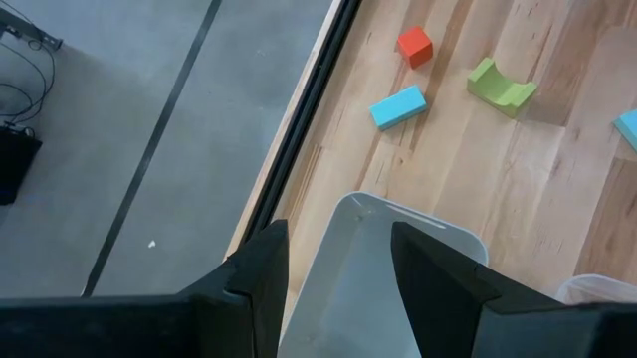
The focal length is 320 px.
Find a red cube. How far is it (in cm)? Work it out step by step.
Position in the image: (415, 45)
Opposite edges: (405, 31), (425, 62)
Size in the image = √((425 - 405)² + (62 - 31)²) = 37 px
Physical size ≈ 4.3 cm
Depth = focal length · physical size / size in the image = 320 · 4.3 / 37 = 37.2 cm
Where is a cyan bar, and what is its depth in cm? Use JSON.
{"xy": [399, 105], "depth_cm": 37.7}
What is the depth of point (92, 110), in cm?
203.2
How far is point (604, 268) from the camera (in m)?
0.291
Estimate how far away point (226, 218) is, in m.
1.489
